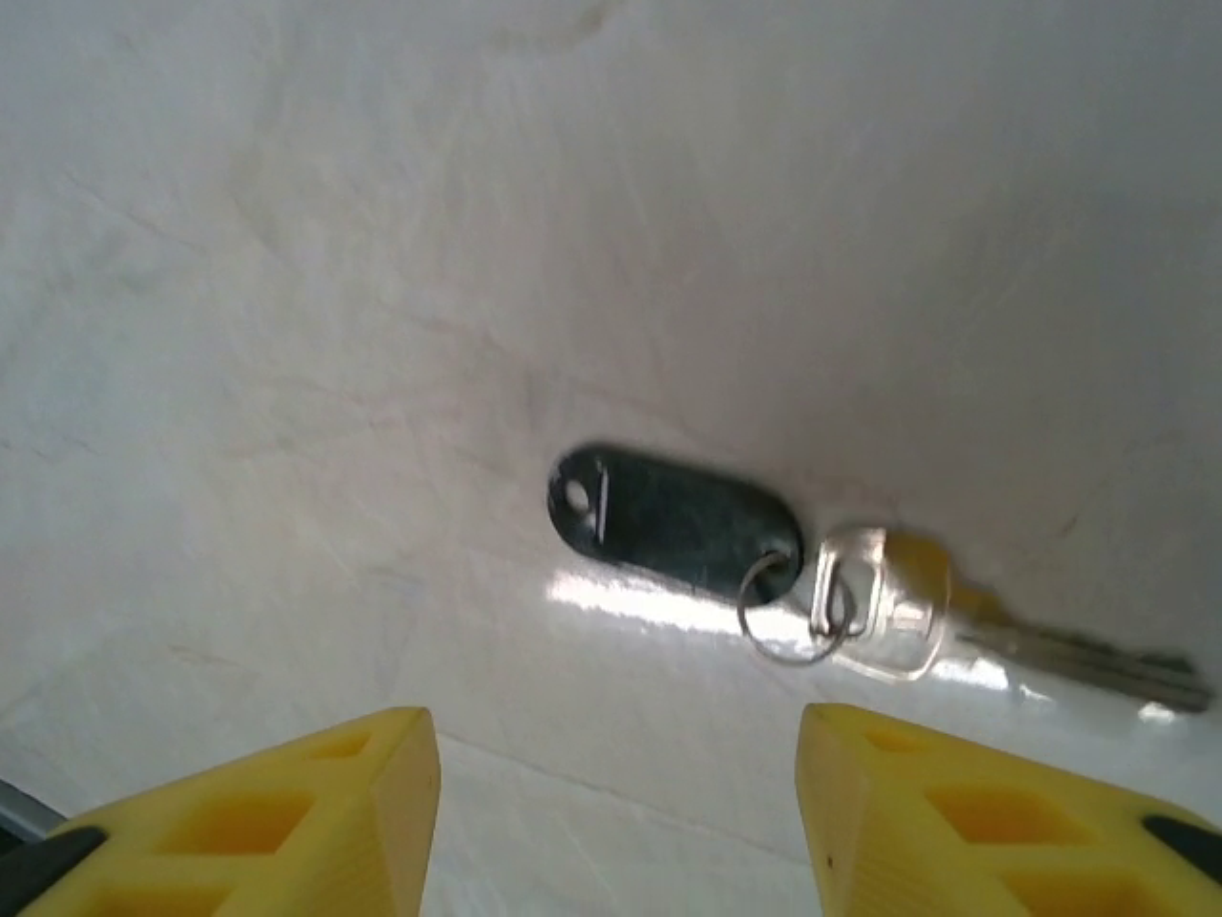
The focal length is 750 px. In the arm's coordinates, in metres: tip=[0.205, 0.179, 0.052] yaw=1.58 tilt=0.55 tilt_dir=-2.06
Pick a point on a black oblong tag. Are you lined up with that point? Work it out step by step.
Black oblong tag: pixel (669, 518)
Going straight down, the gripper lands at: (730, 617)
Error right in the picture ≈ -0.012 m
Error up in the picture ≈ 0.016 m
Picture right, in the arm's axes = (cos(yaw), sin(yaw)) = (cos(1.58), sin(1.58)) = (-0.009, 1.000)
Picture up, in the arm's axes = (-sin(yaw), cos(yaw)) = (-1.000, -0.009)
Move = error right × picture right + error up × picture up = -0.012 × (-0.009, 1.000) + 0.016 × (-1.000, -0.009) = (-0.016, -0.012) m
Goal = tip + move = (0.205, 0.179) + (-0.016, -0.012) = (0.189, 0.167) m
Length of the move = √((-0.016)² + (-0.012)²) = 0.02000 m
Lined up (within 0.02 m)? 0.02000 ≥ 0.02, so no
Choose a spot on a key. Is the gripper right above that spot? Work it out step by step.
Key: pixel (888, 608)
Going straight down, the gripper lands at: (730, 617)
Error right in the picture ≈ 0.025 m
Error up in the picture ≈ 0.006 m
Picture right, in the arm's axes = (cos(yaw), sin(yaw)) = (cos(1.58), sin(1.58)) = (-0.009, 1.000)
Picture up, in the arm's axes = (-sin(yaw), cos(yaw)) = (-1.000, -0.009)
Move = error right × picture right + error up × picture up = 0.025 × (-0.009, 1.000) + 0.006 × (-1.000, -0.009) = (-0.006, 0.025) m
Goal = tip + move = (0.205, 0.179) + (-0.006, 0.025) = (0.199, 0.204) m
Length of the move = √((-0.006)² + 0.025²) = 0.026 m
Lined up (within 0.02 m)? 0.026 ≥ 0.02, so no
